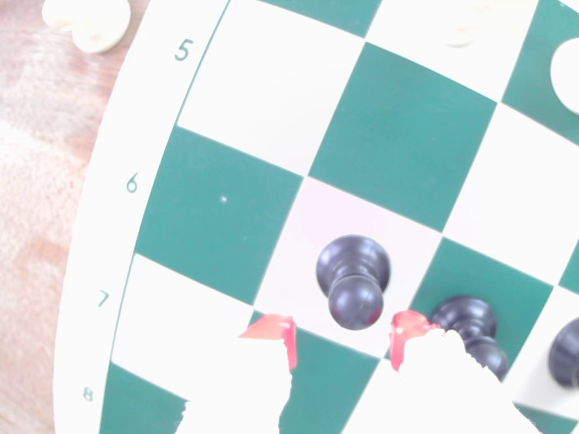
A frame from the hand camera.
depth check: the pawn at (352, 279) vs point (170, 182), which is farther
Write not visible for anything that's not in the picture.
Point (170, 182).
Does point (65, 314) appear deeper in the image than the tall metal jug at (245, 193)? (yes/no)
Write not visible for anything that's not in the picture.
not visible
